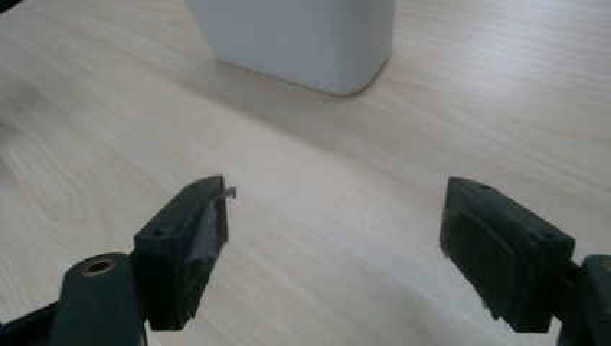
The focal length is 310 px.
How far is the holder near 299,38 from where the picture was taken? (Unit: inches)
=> 7.3 in from the camera.
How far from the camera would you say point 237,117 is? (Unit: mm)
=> About 226 mm.
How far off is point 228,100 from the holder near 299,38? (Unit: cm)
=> Straight line: 7.9 cm.
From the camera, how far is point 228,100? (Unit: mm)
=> That's 238 mm.
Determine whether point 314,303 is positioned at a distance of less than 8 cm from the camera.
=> No.
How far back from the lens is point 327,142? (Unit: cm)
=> Depth: 19.9 cm.
